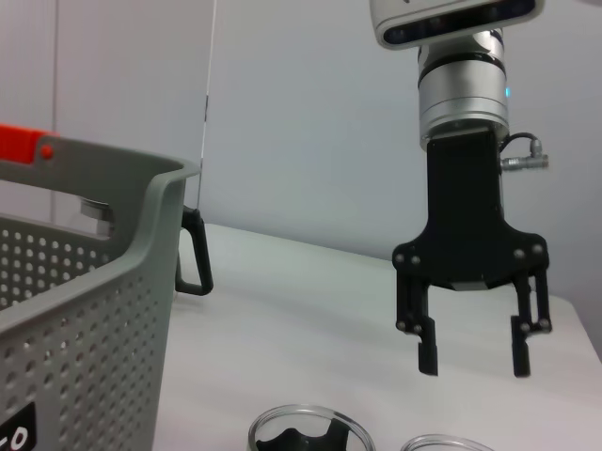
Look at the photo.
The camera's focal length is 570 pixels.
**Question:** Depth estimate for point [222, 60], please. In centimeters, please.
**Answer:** 94 centimeters

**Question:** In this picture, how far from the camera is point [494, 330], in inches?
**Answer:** 27 inches

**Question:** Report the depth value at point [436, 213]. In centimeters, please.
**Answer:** 39 centimeters

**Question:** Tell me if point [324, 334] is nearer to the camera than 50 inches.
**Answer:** Yes

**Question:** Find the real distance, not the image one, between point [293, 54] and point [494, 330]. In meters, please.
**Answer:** 0.52 meters

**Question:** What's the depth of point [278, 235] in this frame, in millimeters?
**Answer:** 978 millimeters

